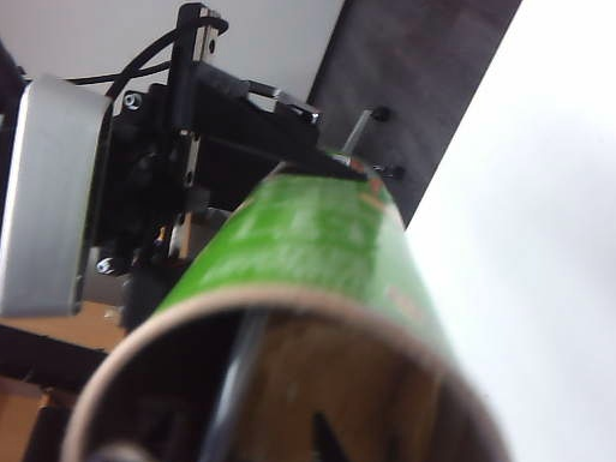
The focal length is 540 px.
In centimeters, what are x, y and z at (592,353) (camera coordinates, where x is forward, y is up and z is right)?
(32.6, -7.1, 16.5)

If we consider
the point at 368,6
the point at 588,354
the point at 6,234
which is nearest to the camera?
the point at 6,234

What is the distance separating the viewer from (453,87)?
187.5cm

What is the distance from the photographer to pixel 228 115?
0.748 ft

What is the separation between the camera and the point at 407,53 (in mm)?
2264

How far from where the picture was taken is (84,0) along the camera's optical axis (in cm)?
245.5

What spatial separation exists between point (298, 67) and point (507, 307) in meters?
2.700

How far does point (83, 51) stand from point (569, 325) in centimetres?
268.8

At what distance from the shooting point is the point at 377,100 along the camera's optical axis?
243.7 cm

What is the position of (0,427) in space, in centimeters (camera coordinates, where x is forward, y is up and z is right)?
(263.0, -94.2, -147.2)

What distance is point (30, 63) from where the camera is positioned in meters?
2.511

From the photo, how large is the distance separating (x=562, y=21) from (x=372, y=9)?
2508mm

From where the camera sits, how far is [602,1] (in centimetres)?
38.6

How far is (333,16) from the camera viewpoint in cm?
284.8

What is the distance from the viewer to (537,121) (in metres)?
0.419

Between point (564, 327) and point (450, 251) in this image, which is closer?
point (564, 327)

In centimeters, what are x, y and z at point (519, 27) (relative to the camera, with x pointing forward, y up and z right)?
(47.0, 17.6, 18.2)

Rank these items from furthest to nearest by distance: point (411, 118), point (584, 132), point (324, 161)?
1. point (411, 118)
2. point (584, 132)
3. point (324, 161)

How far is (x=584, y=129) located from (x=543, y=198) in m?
0.054

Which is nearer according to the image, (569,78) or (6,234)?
(6,234)

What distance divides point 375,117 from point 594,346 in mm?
2154

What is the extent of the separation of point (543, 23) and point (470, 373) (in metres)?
0.284

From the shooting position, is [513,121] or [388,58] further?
[388,58]
